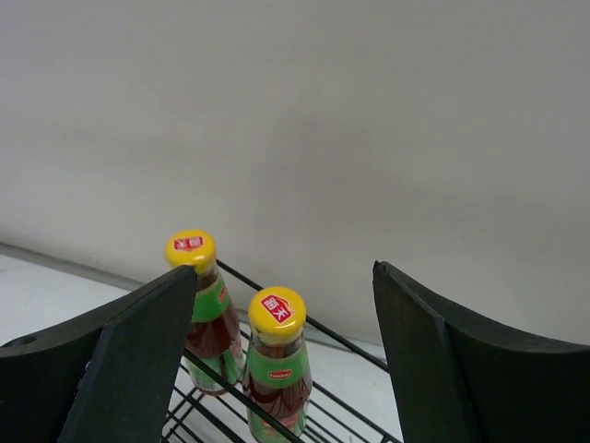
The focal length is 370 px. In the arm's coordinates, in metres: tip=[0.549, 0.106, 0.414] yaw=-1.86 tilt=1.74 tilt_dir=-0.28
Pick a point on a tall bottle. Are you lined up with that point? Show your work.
Tall bottle: at (277, 376)
Where the gripper would land if lowered vertically: (281, 418)
Error right in the picture: about -0.003 m
Error up in the picture: about 0.010 m
Picture right, in the arm's axes = (cos(yaw), sin(yaw)) = (cos(-1.86), sin(-1.86)) = (-0.285, -0.958)
Picture up, in the arm's axes = (-sin(yaw), cos(yaw)) = (0.958, -0.285)
Move = error right * picture right + error up * picture up = -0.003 * (-0.285, -0.958) + 0.010 * (0.958, -0.285) = (0.010, 0.000) m
Goal = tip + move = (0.549, 0.106) + (0.010, 0.000) = (0.559, 0.106) m
Distance to move = sqrt(0.010^2 + 0.000^2) = 0.010 m
Lined up (within 0.02 m)? 0.010 < 0.02, so yes
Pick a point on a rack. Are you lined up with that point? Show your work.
Rack: at (330, 417)
Where the gripper would land if lowered vertically: (281, 418)
Error right in the picture: about 0.062 m
Error up in the picture: about 0.093 m
Picture right, in the arm's axes = (cos(yaw), sin(yaw)) = (cos(-1.86), sin(-1.86)) = (-0.285, -0.958)
Picture up, in the arm's axes = (-sin(yaw), cos(yaw)) = (0.958, -0.285)
Move = error right * picture right + error up * picture up = 0.062 * (-0.285, -0.958) + 0.093 * (0.958, -0.285) = (0.071, -0.086) m
Goal = tip + move = (0.549, 0.106) + (0.071, -0.086) = (0.620, 0.020) m
Distance to move = sqrt(0.071^2 + (-0.086)^2) = 0.112 m
Lined up (within 0.02 m)? 0.112 >= 0.02, so no
